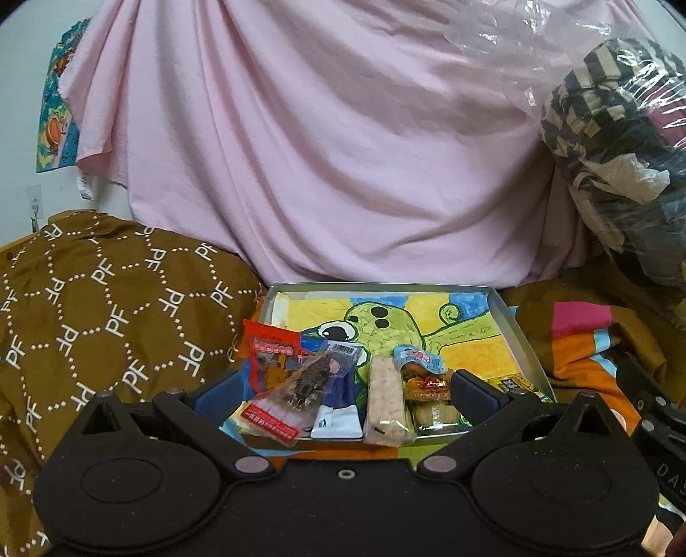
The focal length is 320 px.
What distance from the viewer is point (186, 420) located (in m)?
0.076

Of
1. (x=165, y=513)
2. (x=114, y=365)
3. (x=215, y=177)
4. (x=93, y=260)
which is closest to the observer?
(x=165, y=513)

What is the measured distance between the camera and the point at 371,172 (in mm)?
465

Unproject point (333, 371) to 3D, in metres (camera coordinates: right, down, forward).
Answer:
(-0.014, 0.085, 0.346)

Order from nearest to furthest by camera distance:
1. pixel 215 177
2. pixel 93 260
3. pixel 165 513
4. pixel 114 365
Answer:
pixel 165 513
pixel 114 365
pixel 93 260
pixel 215 177

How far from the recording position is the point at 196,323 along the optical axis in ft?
1.103

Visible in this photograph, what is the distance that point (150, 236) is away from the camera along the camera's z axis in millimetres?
373

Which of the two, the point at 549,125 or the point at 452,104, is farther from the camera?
the point at 452,104

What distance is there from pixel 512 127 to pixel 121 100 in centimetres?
70.2

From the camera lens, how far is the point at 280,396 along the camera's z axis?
0.310 metres

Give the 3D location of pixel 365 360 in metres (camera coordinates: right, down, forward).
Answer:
(0.024, 0.084, 0.400)

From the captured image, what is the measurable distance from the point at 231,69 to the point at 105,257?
34.4 centimetres

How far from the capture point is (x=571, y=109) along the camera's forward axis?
276 mm

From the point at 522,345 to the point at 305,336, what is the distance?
0.299 meters

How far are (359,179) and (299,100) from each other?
159 millimetres

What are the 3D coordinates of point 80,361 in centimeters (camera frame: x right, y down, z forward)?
(-28.9, 7.3, 25.3)

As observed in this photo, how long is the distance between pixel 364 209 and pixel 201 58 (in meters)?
0.368

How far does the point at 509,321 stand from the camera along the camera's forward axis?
426 millimetres

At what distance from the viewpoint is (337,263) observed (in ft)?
1.593

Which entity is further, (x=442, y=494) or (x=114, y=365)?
(x=114, y=365)

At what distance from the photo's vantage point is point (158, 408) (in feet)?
0.262

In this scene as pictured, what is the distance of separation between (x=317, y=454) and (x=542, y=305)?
363mm

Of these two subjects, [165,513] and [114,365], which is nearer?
[165,513]
